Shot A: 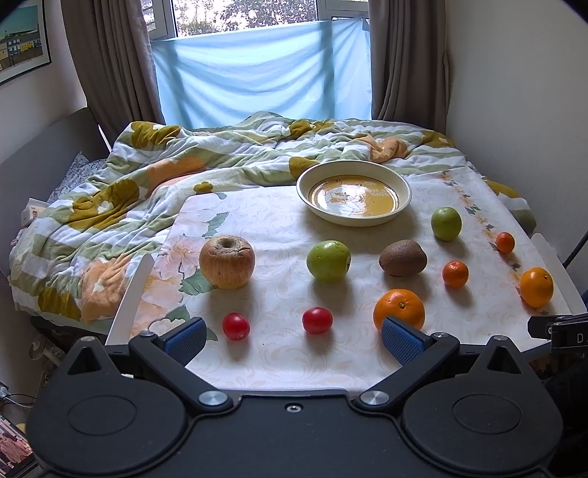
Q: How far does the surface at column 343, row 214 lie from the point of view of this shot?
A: 43.8 centimetres
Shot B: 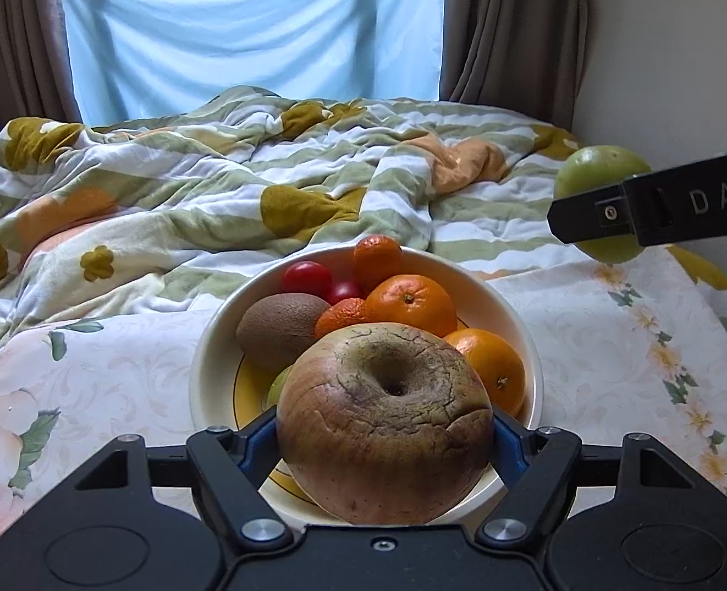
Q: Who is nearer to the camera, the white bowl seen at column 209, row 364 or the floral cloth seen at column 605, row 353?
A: The white bowl
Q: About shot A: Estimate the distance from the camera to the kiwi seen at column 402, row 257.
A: 32.5 centimetres
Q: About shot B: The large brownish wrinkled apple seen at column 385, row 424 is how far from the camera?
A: 10.1 centimetres
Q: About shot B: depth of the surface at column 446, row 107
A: 108.0 centimetres
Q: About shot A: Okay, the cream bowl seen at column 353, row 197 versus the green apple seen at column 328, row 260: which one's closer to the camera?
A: The green apple
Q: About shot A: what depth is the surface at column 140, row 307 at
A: 33.3 centimetres
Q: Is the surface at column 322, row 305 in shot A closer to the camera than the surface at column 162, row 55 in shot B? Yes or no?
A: Yes
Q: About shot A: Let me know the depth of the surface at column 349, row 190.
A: 48.7 centimetres
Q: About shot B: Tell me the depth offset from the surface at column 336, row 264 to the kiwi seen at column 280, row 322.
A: -5.2 centimetres
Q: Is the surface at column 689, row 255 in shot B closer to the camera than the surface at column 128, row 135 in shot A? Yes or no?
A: Yes
